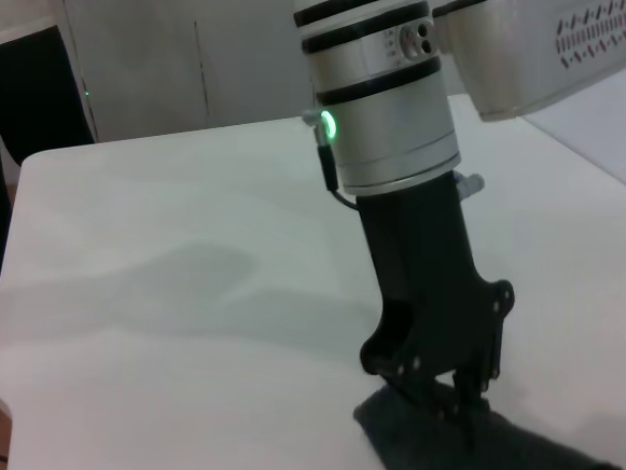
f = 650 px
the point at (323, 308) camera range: 509 mm.
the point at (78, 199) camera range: 660 mm.
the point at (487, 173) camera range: 681 mm.
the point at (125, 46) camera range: 1674 mm.
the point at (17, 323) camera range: 501 mm.
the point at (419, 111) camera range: 290 mm.
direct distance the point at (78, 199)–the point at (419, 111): 466 mm.
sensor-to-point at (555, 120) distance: 733 mm.
